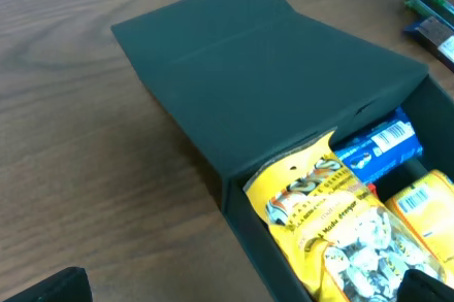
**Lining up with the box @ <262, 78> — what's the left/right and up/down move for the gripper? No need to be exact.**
2 cm to the right, then 1 cm up

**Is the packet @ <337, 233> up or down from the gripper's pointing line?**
down

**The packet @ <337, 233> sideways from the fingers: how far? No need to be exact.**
7 cm to the right

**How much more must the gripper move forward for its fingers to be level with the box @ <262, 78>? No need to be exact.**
23 cm

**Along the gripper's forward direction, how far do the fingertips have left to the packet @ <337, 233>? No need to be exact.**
11 cm

